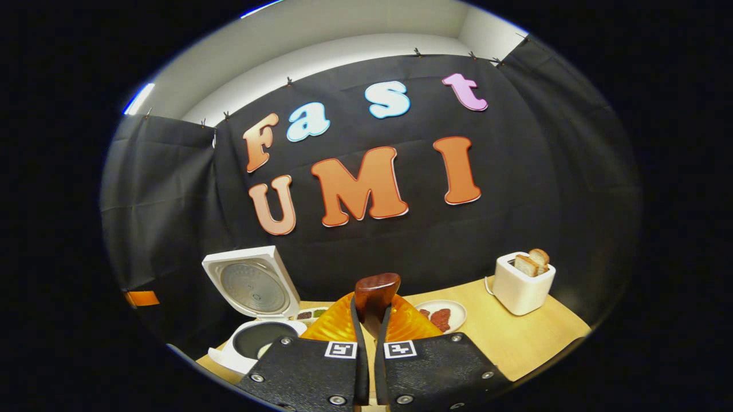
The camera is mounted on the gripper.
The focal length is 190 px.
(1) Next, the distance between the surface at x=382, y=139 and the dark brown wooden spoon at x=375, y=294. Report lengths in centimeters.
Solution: My estimate is 70.2 cm.
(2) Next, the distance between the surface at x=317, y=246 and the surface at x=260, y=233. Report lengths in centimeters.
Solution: My estimate is 36.0 cm.
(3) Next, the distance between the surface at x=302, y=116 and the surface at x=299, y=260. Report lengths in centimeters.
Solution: My estimate is 80.4 cm.
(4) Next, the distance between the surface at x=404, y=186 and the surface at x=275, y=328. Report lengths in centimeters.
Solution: My estimate is 69.1 cm.
